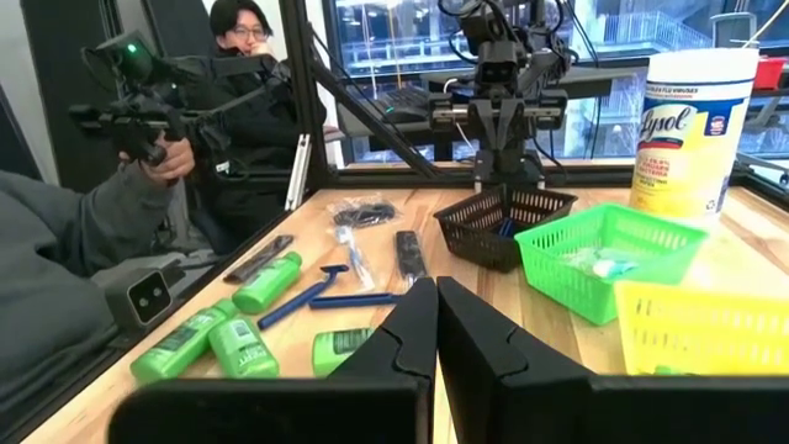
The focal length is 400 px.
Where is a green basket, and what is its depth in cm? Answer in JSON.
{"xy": [607, 227], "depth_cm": 46.3}
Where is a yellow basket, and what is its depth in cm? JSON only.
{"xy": [697, 332], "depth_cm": 29.2}
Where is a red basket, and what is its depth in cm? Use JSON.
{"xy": [766, 82], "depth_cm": 179.8}
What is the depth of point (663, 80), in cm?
46.8
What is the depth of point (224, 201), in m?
1.363
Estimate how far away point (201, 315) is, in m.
0.368
